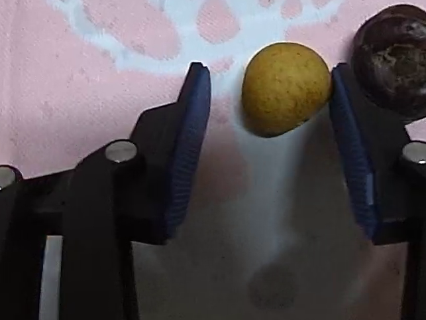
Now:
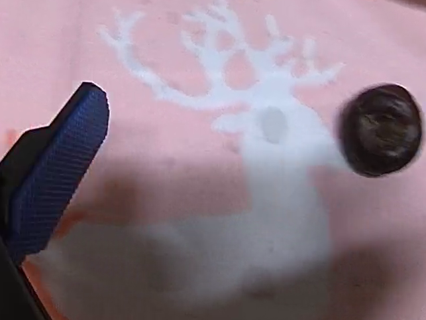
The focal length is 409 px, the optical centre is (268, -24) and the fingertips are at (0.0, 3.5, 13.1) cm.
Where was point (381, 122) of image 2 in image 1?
[399, 55]
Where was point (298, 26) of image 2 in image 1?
out of view
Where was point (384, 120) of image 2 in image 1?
[402, 52]
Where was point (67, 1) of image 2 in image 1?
out of view
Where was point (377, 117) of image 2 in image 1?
[392, 51]
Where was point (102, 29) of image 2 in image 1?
out of view
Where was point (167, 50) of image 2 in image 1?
[126, 5]
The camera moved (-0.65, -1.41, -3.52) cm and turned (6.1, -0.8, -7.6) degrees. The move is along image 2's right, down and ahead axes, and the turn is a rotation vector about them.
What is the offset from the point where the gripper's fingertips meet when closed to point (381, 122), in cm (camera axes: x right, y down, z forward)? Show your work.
Same point in image 1: (399, 55)
Lens distortion: too large to triangulate
Estimated depth ~ 15.0 cm
Right of the camera ~ 4.5 cm
Down from the camera ~ 5.8 cm
Offset = (right, down, depth) - fingertips = (4.5, 5.8, 15.0) - (0.0, 3.5, 13.1) = (4.5, 2.3, 1.9) cm
Is that point where the fingertips would close? no
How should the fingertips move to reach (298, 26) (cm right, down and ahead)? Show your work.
Same point in image 1: out of view, so can't triangulate
Estimated depth ~ 19.7 cm
Right of the camera = (x - centre x) * depth / focal length = (298 - 268) * 19.7 / 409 = 1.4 cm
Down from the camera = (y - centre y) * depth / focal length = (26 - (-24)) * 19.7 / 409 = 2.4 cm
Offset = (right, down, depth) - fingertips = (1.4, 2.4, 19.7) - (0.0, 3.5, 13.1) = (1.4, -1.1, 6.6) cm
Is that point where the fingertips would close? no
